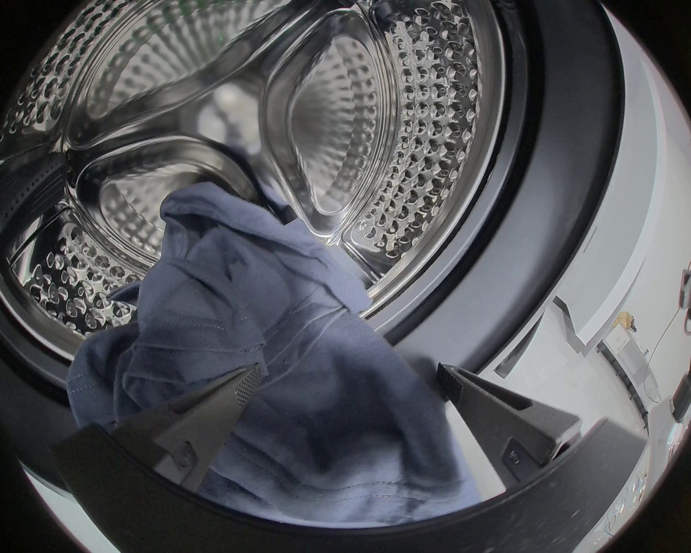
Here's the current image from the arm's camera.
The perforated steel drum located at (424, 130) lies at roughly 21 centimeters from the camera.
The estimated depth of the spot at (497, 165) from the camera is 9 centimeters.
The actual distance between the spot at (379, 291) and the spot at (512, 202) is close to 11 centimeters.
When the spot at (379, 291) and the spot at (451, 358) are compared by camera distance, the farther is the spot at (379, 291).
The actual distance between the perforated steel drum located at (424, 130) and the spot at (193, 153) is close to 30 centimeters.
